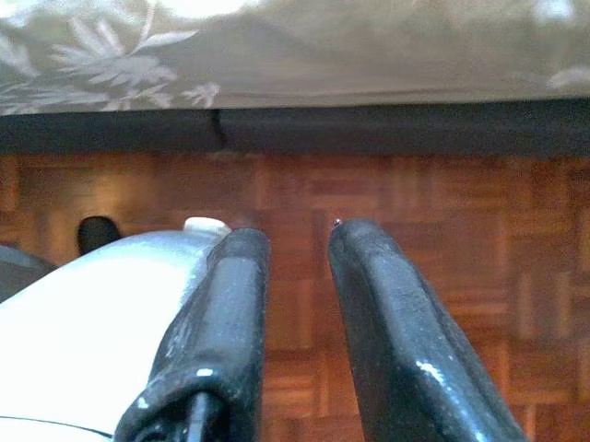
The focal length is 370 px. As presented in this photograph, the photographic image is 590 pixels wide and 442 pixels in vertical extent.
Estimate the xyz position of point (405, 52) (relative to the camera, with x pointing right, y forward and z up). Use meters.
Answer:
(0.106, 0.341, 0.154)

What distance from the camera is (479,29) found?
0.319 m

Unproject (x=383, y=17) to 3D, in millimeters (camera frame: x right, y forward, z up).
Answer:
(76, 301, 166)

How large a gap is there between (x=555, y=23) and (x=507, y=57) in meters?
0.043

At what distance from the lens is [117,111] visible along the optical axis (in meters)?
0.433

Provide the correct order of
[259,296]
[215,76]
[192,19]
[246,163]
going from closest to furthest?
1. [259,296]
2. [192,19]
3. [215,76]
4. [246,163]

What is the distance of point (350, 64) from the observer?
35.3 centimetres

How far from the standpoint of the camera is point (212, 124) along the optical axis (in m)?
0.469

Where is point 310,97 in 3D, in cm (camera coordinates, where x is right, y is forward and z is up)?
(2.0, 39.9, 13.1)

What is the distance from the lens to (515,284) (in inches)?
31.33

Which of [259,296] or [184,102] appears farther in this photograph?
[184,102]

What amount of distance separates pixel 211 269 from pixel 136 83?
340 mm

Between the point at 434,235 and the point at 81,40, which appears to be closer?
the point at 81,40

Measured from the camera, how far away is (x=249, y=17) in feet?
0.945

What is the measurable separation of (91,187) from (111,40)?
441 mm

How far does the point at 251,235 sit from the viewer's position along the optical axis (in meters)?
0.085

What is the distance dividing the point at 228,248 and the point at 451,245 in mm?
778

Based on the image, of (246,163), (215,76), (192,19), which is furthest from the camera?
(246,163)

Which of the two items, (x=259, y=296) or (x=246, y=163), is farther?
(x=246, y=163)

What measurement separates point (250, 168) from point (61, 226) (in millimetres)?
359

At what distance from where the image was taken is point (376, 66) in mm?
356

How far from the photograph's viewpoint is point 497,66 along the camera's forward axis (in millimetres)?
367

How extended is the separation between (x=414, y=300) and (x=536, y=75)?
1.417ft
